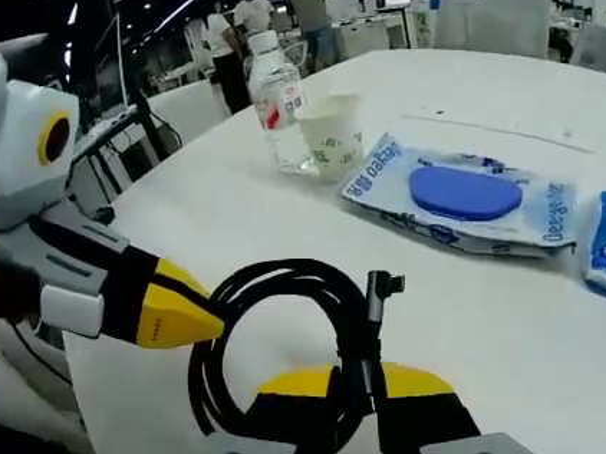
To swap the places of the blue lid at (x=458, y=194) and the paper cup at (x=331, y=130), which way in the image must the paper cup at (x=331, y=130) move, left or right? right
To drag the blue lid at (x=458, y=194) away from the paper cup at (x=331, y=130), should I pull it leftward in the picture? no
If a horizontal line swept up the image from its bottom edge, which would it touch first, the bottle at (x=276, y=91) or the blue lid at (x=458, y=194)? the blue lid
